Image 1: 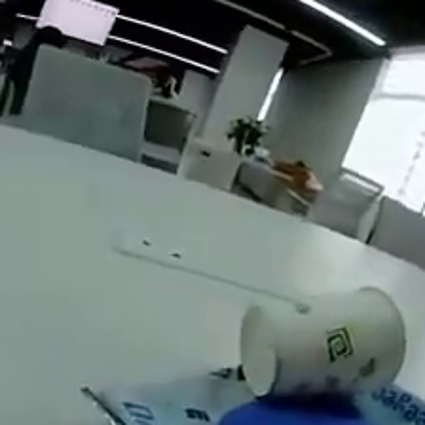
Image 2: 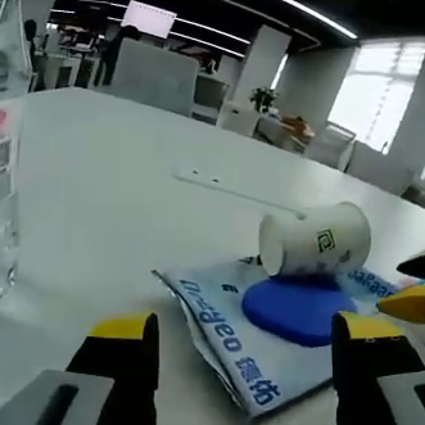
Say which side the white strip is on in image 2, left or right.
right
